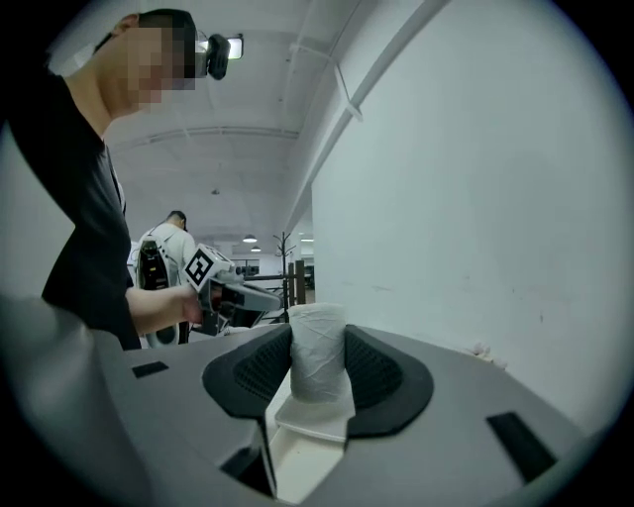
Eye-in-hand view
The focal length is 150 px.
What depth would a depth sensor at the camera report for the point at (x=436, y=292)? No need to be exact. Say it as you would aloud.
Thirty-nine centimetres.
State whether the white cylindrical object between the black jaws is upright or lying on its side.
The white cylindrical object appears upright.
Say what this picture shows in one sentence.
It shows a wide-angle gripper view of a white cylindrical object between two black jaws, with two people in an indoor space to the left.
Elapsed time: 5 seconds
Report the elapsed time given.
The elapsed time is 5 seconds.
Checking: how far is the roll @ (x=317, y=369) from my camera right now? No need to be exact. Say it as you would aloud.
Ten centimetres.
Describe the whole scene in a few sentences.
A fisheye view shows a white, cylindrical roll-like object between two black, ribbed gripper jaws, with a plain pale wall to the right. On the left, a person in a dark top wears a head-mounted device and is near a handheld device with a black-and-white square marker. Another person in a light top stands in the background with their back to the camera.
